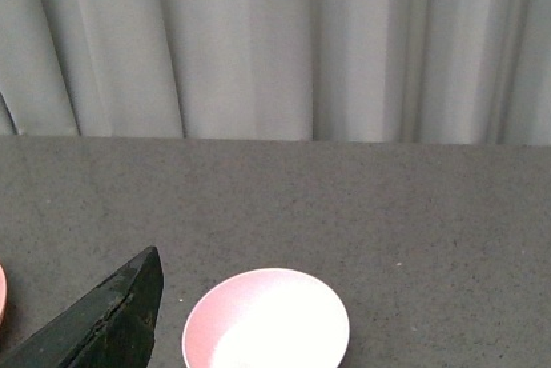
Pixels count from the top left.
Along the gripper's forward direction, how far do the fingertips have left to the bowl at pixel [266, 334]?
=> Estimated 21.3 cm.
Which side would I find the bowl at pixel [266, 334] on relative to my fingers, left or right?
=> Pretty sure it's left.
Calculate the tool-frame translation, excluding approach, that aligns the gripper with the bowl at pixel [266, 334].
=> It's 5.6 cm left and 27.6 cm down.
